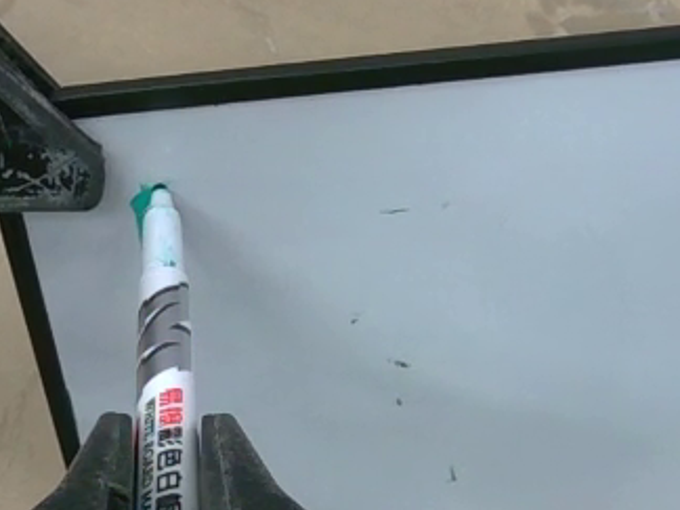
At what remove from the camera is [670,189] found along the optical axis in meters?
0.217

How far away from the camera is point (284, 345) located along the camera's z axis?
0.229 metres

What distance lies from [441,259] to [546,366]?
0.048 meters

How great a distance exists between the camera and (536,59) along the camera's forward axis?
7.59 inches

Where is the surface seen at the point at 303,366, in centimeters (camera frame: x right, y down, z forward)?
(-1.0, 2.8, 23.3)

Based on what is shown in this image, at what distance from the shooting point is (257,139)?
0.634ft

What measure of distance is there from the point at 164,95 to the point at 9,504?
215mm

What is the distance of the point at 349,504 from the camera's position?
26.9 cm

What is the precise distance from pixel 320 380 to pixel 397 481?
47 millimetres

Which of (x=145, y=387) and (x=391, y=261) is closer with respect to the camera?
(x=145, y=387)

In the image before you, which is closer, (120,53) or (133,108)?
(133,108)

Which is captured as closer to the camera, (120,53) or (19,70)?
(19,70)

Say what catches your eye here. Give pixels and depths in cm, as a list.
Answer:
- white marker (166, 370): 15.1 cm

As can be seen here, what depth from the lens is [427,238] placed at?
0.215m

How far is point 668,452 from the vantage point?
0.895 ft

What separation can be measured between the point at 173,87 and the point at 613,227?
10.6cm

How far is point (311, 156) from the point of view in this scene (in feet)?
0.648

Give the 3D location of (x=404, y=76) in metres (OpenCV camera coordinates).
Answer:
(0.012, -0.035, 0.190)
